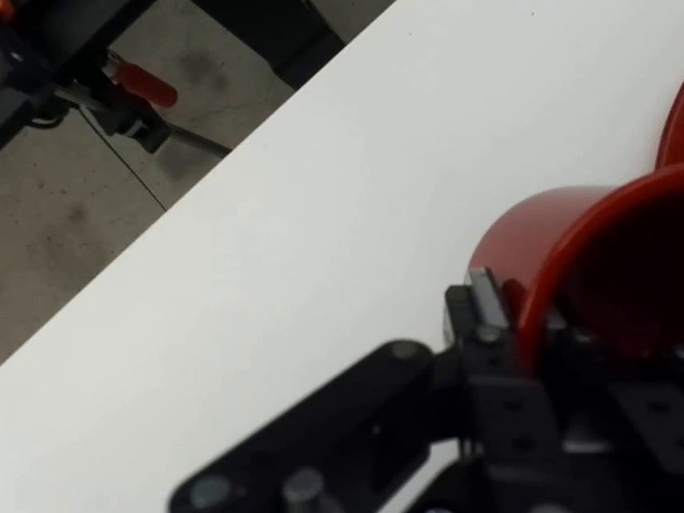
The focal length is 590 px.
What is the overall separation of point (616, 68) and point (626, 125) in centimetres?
2.9

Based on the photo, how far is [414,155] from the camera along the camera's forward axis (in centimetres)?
31.6

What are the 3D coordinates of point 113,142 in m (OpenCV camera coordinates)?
(-0.618, -0.310, 1.652)

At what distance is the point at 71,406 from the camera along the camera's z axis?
0.39 meters

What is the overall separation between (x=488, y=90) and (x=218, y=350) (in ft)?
0.70

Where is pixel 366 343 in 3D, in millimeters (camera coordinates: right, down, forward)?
(14, 48, 322)

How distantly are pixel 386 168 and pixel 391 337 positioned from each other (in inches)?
3.63

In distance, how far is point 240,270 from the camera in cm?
35.0

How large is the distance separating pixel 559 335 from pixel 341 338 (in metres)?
0.20

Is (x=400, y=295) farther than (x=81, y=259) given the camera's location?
No

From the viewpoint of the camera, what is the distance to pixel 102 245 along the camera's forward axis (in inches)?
65.26

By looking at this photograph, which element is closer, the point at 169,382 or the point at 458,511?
the point at 458,511

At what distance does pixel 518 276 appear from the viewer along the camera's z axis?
0.15 m

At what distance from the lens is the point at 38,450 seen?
1.305 feet

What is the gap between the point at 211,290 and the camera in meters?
0.36

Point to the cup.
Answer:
(550, 214)

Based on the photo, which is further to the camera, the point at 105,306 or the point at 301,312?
the point at 105,306

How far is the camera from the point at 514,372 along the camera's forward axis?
0.11 m
